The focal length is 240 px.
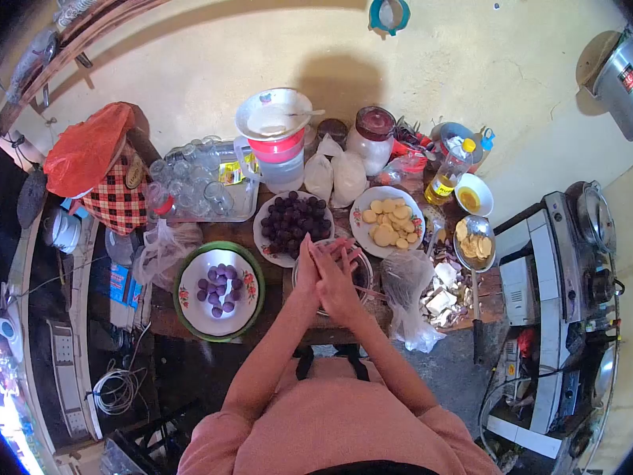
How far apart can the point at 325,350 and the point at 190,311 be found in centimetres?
85.4

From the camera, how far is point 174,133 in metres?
0.679

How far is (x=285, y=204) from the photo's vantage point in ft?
2.159

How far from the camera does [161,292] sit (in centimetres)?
113.2

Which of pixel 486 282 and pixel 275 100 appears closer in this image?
pixel 275 100

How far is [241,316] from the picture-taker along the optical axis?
0.545 m

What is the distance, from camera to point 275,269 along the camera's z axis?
62.4cm

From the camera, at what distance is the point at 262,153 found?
1.735ft

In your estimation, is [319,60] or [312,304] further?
[319,60]

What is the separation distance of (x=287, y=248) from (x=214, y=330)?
10.79 inches

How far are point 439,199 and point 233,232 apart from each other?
0.616 metres

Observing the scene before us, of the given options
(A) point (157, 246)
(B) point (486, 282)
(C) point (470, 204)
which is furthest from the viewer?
(C) point (470, 204)

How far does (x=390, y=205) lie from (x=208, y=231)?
1.756 feet

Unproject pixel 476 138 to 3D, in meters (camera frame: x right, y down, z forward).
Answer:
(0.519, -0.324, 0.623)

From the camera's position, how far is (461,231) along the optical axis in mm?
593

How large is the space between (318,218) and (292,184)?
12.0 centimetres

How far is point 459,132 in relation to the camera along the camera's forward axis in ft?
1.978

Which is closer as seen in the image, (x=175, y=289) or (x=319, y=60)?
(x=319, y=60)

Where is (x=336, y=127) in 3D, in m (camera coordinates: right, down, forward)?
(0.054, -0.310, 0.640)

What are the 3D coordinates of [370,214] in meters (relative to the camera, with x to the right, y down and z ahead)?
(0.150, -0.064, 0.664)

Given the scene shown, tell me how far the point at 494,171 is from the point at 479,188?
0.269 meters

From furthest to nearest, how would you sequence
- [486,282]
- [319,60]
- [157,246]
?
[486,282], [157,246], [319,60]

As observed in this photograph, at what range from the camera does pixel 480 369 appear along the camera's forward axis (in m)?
1.213
